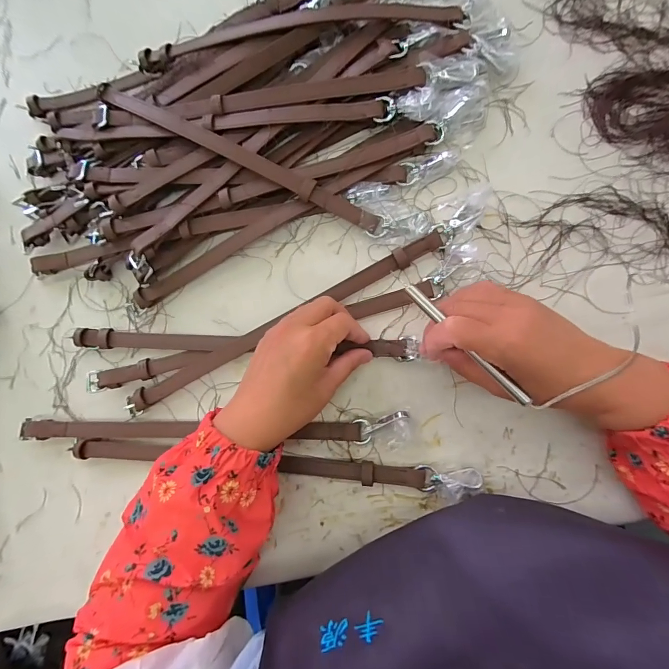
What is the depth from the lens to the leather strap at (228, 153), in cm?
34.4
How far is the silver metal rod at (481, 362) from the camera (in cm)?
26.7
